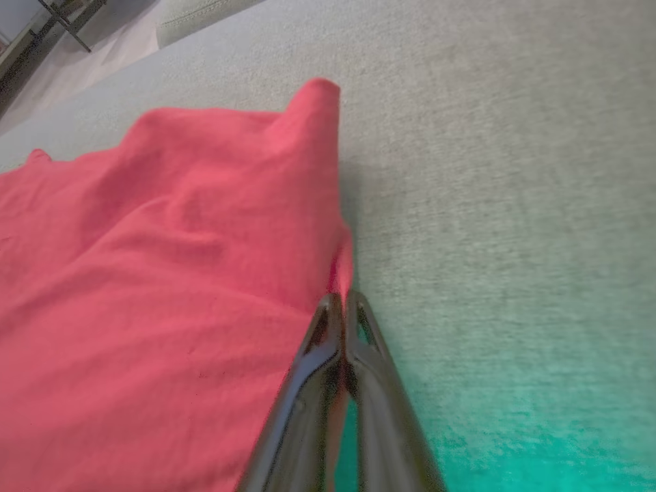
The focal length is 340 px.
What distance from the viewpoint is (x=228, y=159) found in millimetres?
124

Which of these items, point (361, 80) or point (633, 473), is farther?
point (361, 80)

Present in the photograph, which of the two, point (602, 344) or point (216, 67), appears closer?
point (602, 344)

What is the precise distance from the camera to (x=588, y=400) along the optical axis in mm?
86

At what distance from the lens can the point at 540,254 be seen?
0.346ft

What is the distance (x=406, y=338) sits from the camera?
0.109 m

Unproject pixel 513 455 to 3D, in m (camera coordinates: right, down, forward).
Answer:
(0.049, 0.055, 0.087)

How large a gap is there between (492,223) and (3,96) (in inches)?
108.28

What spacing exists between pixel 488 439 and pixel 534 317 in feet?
0.121

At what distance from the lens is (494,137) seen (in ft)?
0.427

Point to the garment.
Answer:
(139,273)

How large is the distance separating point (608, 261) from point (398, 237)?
64 millimetres

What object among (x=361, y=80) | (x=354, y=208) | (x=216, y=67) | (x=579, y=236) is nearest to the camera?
(x=579, y=236)

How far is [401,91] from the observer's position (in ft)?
0.528

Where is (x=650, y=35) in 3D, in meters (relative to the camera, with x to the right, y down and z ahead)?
(0.131, -0.086, 0.128)

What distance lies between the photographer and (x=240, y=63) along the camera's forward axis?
0.789 feet

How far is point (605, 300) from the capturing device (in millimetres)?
94

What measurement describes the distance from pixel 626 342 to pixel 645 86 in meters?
0.097
